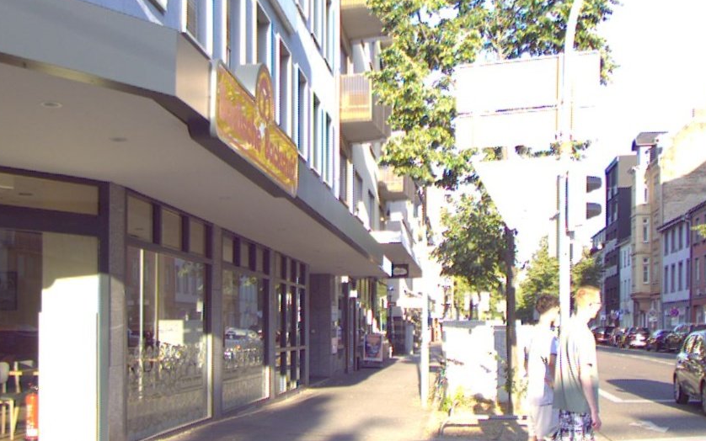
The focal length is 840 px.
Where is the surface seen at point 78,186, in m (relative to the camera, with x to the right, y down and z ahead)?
(-2.78, -0.34, 8.36)

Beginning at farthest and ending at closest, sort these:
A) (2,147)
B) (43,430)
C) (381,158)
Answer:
(381,158) > (43,430) > (2,147)

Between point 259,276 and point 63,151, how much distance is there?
827 centimetres

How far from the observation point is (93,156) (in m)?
7.40

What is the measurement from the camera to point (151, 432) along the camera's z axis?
9066 mm

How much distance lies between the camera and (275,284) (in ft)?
61.5

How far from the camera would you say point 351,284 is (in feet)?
87.8

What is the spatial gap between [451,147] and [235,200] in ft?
17.3

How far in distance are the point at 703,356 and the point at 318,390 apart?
24.2ft

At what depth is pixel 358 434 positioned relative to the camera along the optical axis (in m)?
10.3

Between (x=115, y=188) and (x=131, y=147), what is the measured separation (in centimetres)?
146

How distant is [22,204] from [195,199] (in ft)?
9.00

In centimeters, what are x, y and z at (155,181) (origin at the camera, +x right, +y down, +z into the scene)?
(-209, -40, 874)

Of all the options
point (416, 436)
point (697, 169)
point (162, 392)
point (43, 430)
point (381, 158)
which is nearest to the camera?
point (43, 430)

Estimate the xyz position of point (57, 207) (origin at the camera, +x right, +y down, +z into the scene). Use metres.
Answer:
(-2.80, -0.12, 7.80)

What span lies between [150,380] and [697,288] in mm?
60369

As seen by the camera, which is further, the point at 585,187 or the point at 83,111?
the point at 585,187

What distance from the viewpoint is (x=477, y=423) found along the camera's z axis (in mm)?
12715

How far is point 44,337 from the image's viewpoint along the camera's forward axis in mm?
8151

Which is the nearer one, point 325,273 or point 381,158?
point 381,158

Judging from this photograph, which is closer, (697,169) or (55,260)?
(55,260)

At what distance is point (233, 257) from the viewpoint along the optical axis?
1287 centimetres

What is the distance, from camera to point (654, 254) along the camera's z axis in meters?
77.7
